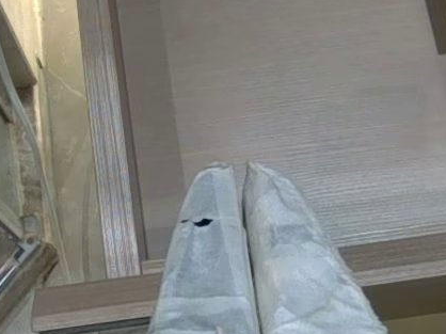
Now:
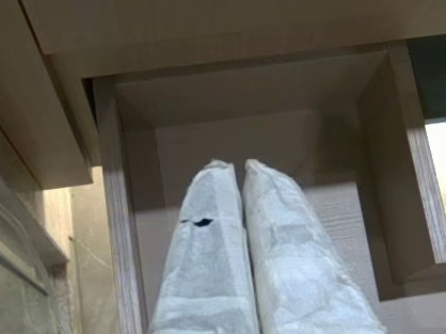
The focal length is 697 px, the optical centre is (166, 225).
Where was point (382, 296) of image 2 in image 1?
[440, 46]
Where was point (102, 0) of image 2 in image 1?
out of view
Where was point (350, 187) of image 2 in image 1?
out of view
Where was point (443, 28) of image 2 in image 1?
out of view
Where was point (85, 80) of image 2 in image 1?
out of view
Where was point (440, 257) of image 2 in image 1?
out of view
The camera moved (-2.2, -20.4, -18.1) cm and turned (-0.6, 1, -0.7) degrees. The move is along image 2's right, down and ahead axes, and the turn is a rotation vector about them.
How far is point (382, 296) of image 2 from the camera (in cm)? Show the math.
Same point in image 1: (440, 46)
Lens distortion: small
Without the rotation = (440, 46) rotated by (0.6, -1, 0.7) degrees = (429, 43)
Shift in y = 43 - 296 = -253 px
Pixels from centre = 43 - 225 = -182 px
Depth = (focal length * move down - pixels from centre * move ahead) / shift = (697 * (-20.4) - (-182) * (-18.1)) / (-253) = (-14218.8 - 3294.2) / (-253) = -17513 / (-253) = 69.2 cm
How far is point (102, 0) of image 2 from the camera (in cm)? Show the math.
Same point in image 1: out of view, so can't triangulate
Depth: about 42.8 cm
